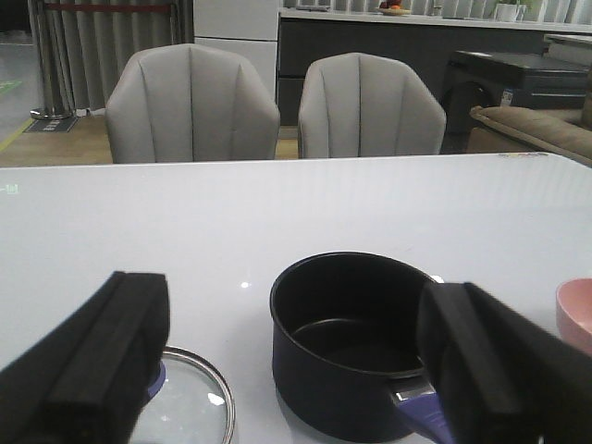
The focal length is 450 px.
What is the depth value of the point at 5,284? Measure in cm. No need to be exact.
53
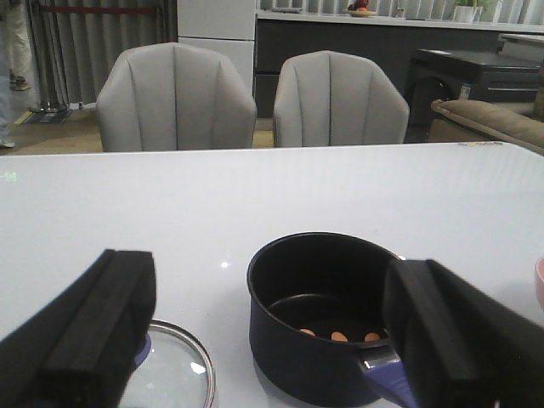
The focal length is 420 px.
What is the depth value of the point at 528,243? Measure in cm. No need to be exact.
65
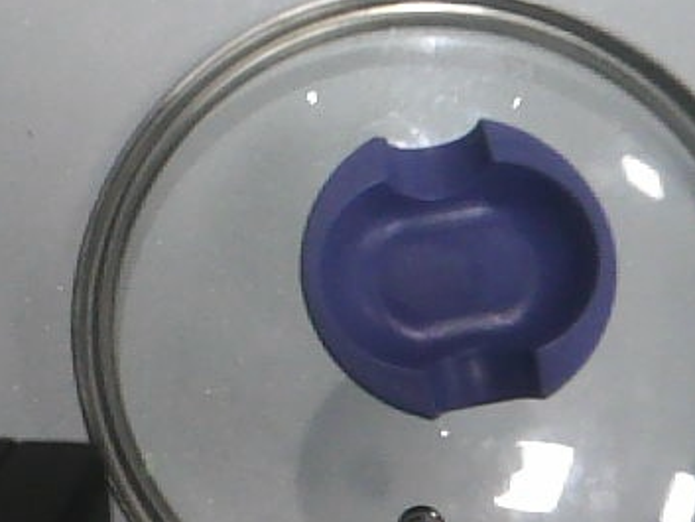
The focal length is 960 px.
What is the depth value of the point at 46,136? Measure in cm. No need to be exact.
25
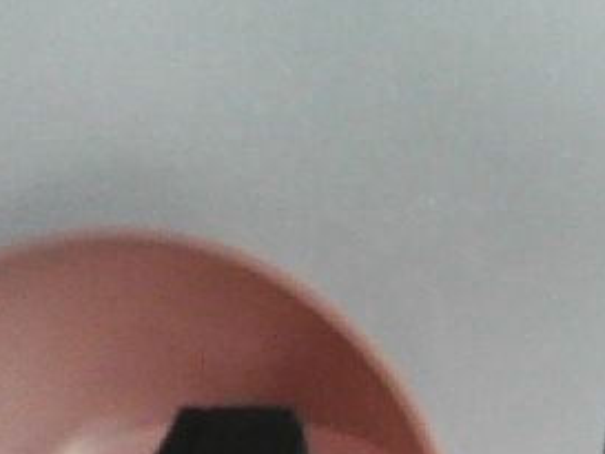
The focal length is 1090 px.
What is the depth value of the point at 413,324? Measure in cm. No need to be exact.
27
